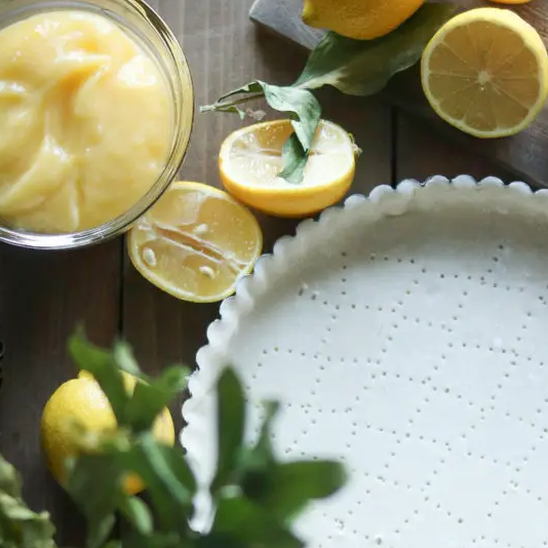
### How much distance separates the camera from the sprig of leaves at (338, 74)?
[A] 0.358 m
[B] 0.781 m
[C] 0.529 m
B

### Say the depth of the lemon slice at (266, 166).
[A] 1.513 m
[B] 0.776 m
[C] 0.205 m
[D] 0.399 m
B

### What's the distance to pixel (504, 262) from the camera position?
[A] 0.383 m
[B] 1.638 m
[C] 0.185 m
[D] 0.792 m
D

### Taking 1.2 m as the threshold, is pixel (513, 485) beyond it from the camera?
[A] No
[B] Yes
A

### Estimate the distance that separates the sprig of leaves at (338, 74) and the lemon slice at (266, 166).
[A] 0.079 m
[B] 0.054 m
[C] 0.116 m
[D] 0.171 m
B

### How far away does pixel (414, 435) sit from the point where this was shot?
[A] 0.785 m
[B] 0.469 m
[C] 1.314 m
A

### Give me the depth of pixel (409, 348).
[A] 0.789 m
[B] 0.086 m
[C] 0.180 m
[D] 0.377 m
A

